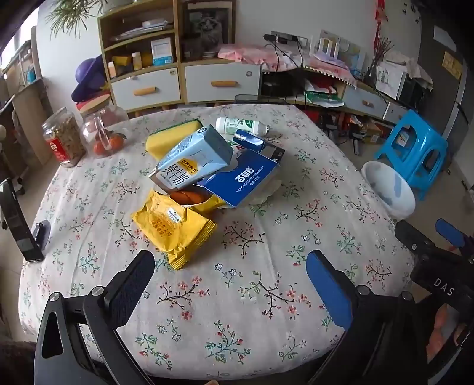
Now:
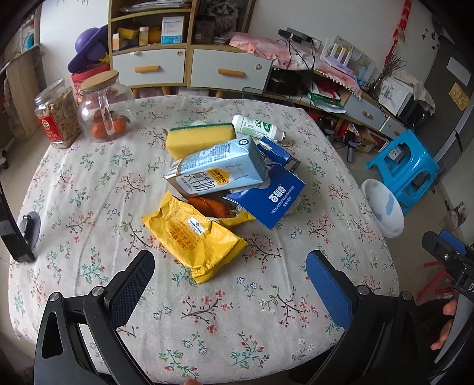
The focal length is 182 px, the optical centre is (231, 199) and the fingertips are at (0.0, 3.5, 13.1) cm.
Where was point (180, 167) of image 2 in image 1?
[158, 164]
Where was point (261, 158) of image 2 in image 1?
[226, 145]
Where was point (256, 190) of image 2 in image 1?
[223, 173]
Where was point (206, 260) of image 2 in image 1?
[178, 244]
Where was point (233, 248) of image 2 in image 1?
[202, 230]
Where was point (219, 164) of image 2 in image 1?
[184, 154]
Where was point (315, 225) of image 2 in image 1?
[304, 209]
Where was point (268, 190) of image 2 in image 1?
[235, 172]
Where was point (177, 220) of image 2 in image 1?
[158, 212]
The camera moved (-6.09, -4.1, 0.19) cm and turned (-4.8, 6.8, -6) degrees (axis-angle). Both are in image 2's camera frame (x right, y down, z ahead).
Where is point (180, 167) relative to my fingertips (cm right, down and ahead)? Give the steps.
Same point in image 1: (158, 164)
Lens distortion: too large to triangulate
Estimated depth ≈ 22.4 cm
Right of the camera ≈ -6.6 cm
Down from the camera ≈ -4.0 cm
From the fingertips = (right, down, depth) − fingertips = (-6.6, -4.0, 22.4) − (0.0, 3.5, 13.1) = (-6.6, -7.5, 9.3) cm
Between the fingers? no
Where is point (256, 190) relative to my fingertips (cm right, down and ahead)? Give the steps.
Same point in image 1: (223, 173)
Lens distortion: small
With the camera's turn undone = (223, 173) rotated by (4.8, -6.8, 6) degrees = (205, 155)
Shift in x = 205 − 256 = -51 px
Pixels from centre = 205 − 231 = -26 px
Depth = (focal length × move right − pixels from centre × move ahead) / shift = (182 × (-6.09) − (-26) × 0.19) / (-51) = (-1108.38 − (-4.94)) / (-51) = -1103.44 / (-51) = 21.6 cm
Right of the camera = (x − centre x) × depth / focal length = (256 − 231) × 21.6 / 182 = 3.0 cm
Down from the camera = (y − centre y) × depth / focal length = (190 − 199) × 21.6 / 182 = -1.1 cm
From the fingertips = (right, down, depth) − fingertips = (3.0, -1.1, 21.6) − (0.0, 3.5, 13.1) = (3.0, -4.6, 8.5) cm
Between the fingers? no
